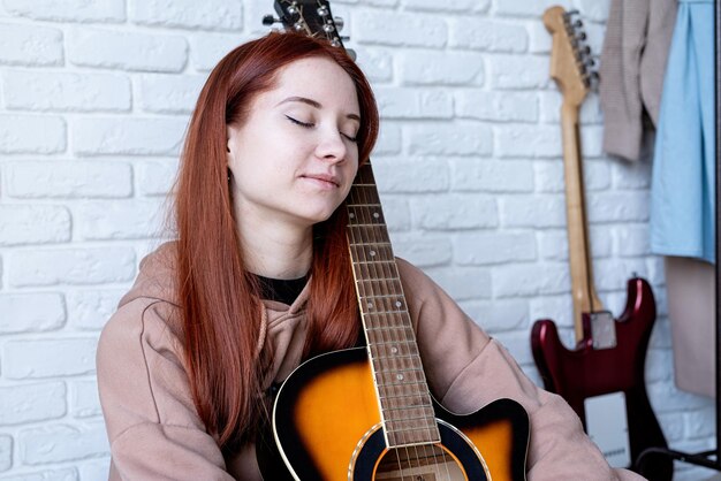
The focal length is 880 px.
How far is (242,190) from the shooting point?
1.32 metres

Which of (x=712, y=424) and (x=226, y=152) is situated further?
(x=712, y=424)

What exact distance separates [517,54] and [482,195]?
354mm

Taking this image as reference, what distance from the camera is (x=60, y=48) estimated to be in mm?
1614

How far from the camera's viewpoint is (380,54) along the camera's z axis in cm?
191

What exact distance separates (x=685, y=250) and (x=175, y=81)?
3.97 ft

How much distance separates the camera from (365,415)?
1214 millimetres

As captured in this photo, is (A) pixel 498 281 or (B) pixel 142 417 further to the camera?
(A) pixel 498 281

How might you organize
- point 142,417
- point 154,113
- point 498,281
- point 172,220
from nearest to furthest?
point 142,417
point 172,220
point 154,113
point 498,281

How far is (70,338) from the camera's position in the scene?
1641 mm

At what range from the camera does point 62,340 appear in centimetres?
163

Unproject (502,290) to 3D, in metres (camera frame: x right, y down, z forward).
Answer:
(0.34, 0.12, 2.09)

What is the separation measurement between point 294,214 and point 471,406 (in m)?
0.42

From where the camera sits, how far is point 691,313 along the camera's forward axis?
216cm

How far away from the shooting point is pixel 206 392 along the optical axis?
118 cm

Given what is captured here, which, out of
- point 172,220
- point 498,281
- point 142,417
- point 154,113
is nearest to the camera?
point 142,417

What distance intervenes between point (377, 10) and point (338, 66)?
625 millimetres

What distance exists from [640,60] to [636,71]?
4 cm

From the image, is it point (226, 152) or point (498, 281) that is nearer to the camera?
point (226, 152)

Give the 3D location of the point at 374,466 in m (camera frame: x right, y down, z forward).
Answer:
(0.02, 0.30, 1.16)

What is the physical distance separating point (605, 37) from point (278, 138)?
1210mm

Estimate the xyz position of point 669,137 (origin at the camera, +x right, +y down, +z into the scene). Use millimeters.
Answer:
(727, -242, 2059)

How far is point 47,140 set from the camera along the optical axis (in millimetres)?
1608
